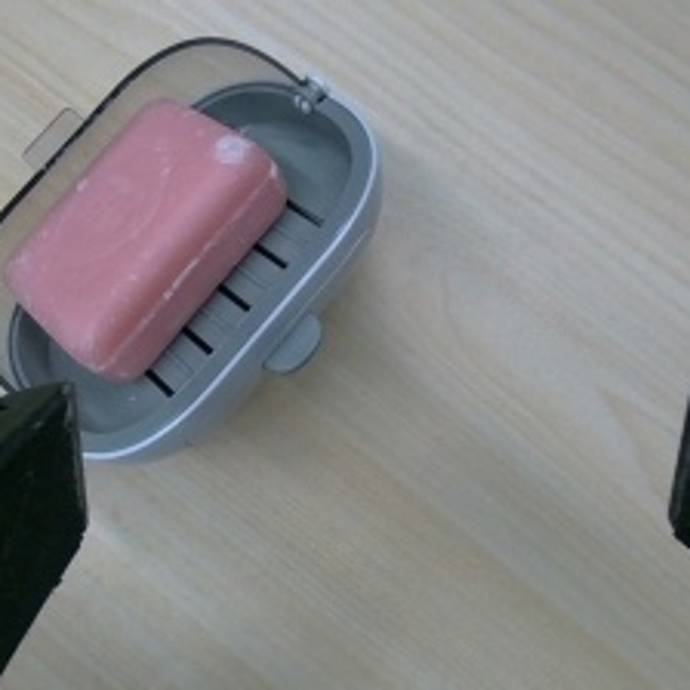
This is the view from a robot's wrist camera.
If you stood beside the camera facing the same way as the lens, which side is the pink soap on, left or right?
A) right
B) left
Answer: B
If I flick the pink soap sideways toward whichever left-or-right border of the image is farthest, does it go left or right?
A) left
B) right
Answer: B
